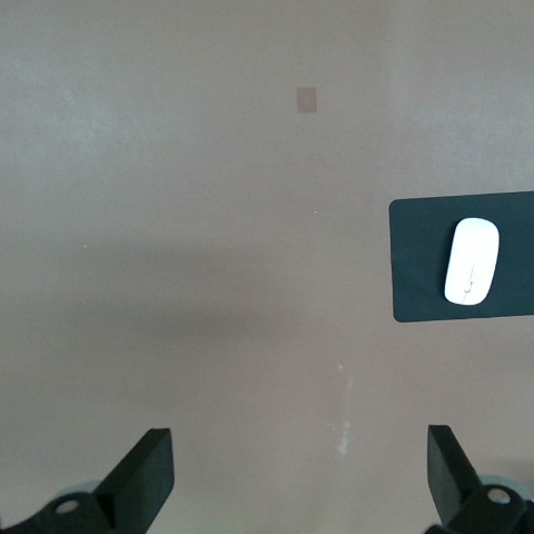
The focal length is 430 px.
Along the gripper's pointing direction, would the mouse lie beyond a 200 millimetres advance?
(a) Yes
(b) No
(a)
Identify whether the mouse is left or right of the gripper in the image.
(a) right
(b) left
(a)
